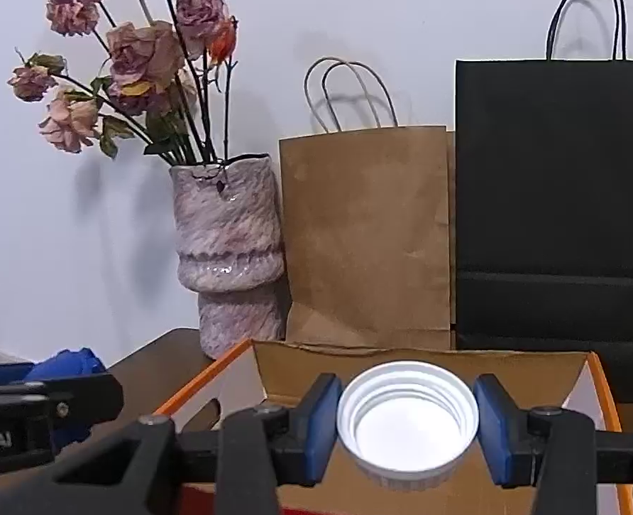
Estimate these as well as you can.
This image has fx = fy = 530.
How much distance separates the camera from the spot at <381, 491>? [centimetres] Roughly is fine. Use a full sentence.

From where the picture was taken, the spot at <381, 491> is about 38 cm away.

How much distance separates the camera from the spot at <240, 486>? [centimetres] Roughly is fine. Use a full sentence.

From where the picture was taken, the spot at <240, 486> is about 7 cm away.

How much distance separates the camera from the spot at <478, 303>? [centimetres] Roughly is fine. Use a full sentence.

From where the picture was taken, the spot at <478, 303> is about 49 cm away.

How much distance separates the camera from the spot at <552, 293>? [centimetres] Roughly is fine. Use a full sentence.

From where the picture was taken, the spot at <552, 293> is about 45 cm away.

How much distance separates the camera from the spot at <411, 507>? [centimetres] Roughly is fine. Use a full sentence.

From where the picture was taken, the spot at <411, 507> is about 35 cm away.

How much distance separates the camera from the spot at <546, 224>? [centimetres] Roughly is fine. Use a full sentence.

From where the picture was taken, the spot at <546, 224> is about 45 cm away.

